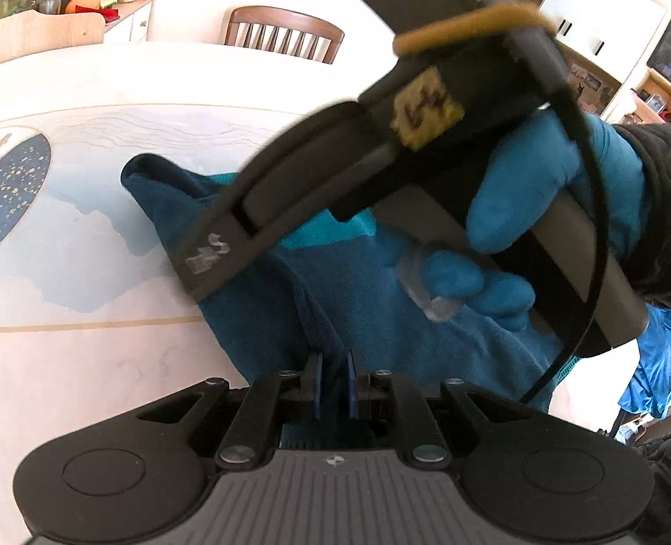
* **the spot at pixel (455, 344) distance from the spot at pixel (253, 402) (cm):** 17.3
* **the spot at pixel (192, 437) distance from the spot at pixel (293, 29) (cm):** 132.8
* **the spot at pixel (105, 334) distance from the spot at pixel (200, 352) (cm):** 6.0
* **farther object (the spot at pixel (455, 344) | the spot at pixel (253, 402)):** spot at pixel (455, 344)
